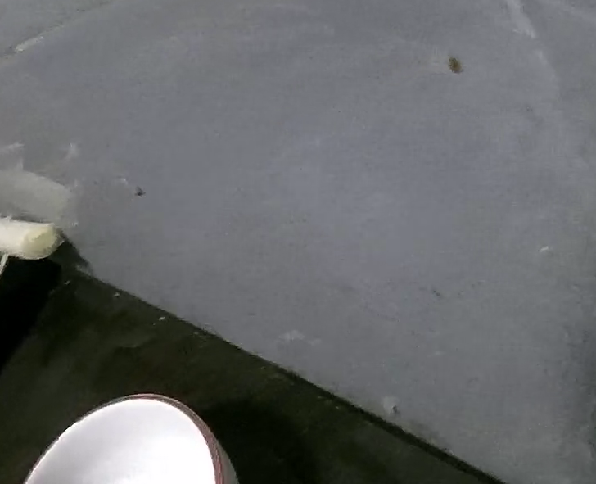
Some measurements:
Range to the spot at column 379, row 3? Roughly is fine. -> Somewhere near 0.06 meters.
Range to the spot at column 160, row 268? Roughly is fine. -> Somewhere near 0.22 meters.
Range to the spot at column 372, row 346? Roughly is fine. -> Somewhere near 0.15 meters.
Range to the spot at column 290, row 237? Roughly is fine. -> Somewhere near 0.13 meters.
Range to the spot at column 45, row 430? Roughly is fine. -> Somewhere near 0.26 meters.
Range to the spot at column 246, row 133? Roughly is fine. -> Somewhere near 0.11 meters.
